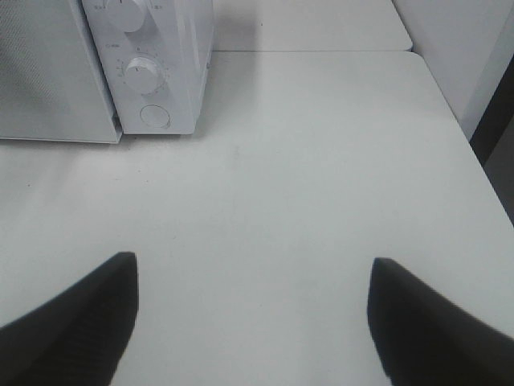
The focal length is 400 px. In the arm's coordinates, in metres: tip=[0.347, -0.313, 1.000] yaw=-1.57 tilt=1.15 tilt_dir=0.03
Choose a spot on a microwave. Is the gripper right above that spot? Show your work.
Microwave: at (173, 48)
Where the gripper would land: below the image
Error right in the image: about -0.089 m
Error up in the image: about 0.341 m
Image right, in the arm's axes = (cos(yaw), sin(yaw)) = (cos(-1.57), sin(-1.57)) = (0.001, -1.000)
Image up, in the arm's axes = (-sin(yaw), cos(yaw)) = (1.000, 0.001)
Move = error right * image right + error up * image up = -0.089 * (0.001, -1.000) + 0.341 * (1.000, 0.001) = (0.341, 0.089) m
Target = tip + move = (0.347, -0.313) + (0.341, 0.089) = (0.688, -0.224) m
Length of the move = sqrt(0.341^2 + 0.089^2) = 0.352 m
Lined up (within 0.02 m)? 0.352 >= 0.02, so no
